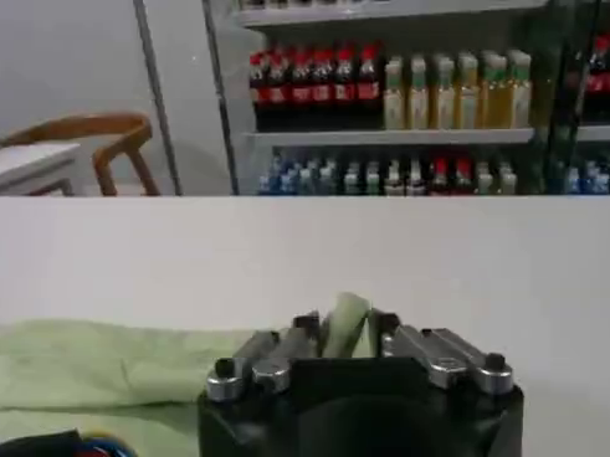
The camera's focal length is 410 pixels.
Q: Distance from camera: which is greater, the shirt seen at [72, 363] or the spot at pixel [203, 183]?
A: The spot at pixel [203, 183]
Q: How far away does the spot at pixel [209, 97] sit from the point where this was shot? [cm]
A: 197.3 cm
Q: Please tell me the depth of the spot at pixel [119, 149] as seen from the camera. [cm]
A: 147.2 cm
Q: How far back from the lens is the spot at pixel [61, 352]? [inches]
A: 14.0 in
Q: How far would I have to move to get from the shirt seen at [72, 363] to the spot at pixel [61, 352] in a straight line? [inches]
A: 0.9 in
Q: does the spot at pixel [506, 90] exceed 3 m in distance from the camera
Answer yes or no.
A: No
